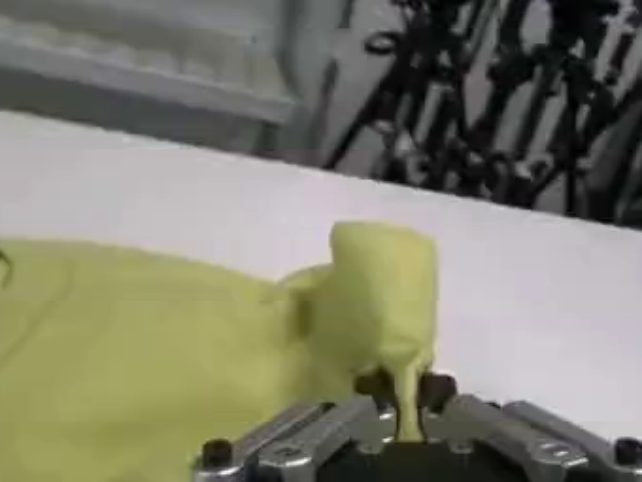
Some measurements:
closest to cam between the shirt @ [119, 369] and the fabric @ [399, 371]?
the fabric

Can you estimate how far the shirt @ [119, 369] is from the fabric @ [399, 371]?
~11.0cm

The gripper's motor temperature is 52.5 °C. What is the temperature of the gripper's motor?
52.5 °C

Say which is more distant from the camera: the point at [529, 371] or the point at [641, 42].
the point at [641, 42]

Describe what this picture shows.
A robotic gripper pinches and lifts part of a yellow-green piece of fabric on a white table, with black tripod-like stands in the background.

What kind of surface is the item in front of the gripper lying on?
It is lying on a plain white tabletop.

